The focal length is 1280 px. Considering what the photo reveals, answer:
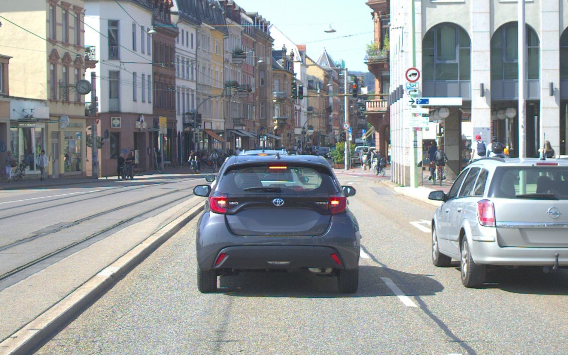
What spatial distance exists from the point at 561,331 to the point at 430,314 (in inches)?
58.4

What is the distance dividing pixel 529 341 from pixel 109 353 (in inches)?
135

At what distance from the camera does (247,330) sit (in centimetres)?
1097

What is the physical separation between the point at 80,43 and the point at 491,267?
67957 mm

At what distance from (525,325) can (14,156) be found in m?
59.6

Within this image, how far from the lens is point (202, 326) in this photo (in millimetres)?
11201

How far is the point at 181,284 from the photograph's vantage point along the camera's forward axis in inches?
580

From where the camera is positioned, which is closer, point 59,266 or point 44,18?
point 59,266

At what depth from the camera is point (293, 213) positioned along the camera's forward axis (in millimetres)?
13308

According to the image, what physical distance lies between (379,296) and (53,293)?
339 cm

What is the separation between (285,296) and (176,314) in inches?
70.9

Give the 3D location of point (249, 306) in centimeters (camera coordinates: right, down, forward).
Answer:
(-34, 128, 1273)

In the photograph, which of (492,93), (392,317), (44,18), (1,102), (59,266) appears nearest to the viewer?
(392,317)

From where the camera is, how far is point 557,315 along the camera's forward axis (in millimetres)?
12203

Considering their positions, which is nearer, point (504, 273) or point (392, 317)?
point (392, 317)

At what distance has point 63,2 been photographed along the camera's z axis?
251 ft

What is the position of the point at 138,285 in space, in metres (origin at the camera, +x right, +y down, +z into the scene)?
(-1.64, 1.21, 14.44)

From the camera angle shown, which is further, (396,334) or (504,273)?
(504,273)

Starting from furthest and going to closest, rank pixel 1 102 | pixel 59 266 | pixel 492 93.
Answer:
pixel 1 102, pixel 492 93, pixel 59 266

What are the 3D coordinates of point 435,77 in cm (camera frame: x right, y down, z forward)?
(636, -418, 5401)

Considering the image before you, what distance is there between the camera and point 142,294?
542 inches

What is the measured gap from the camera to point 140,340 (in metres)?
10.4

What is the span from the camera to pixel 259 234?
13229 millimetres
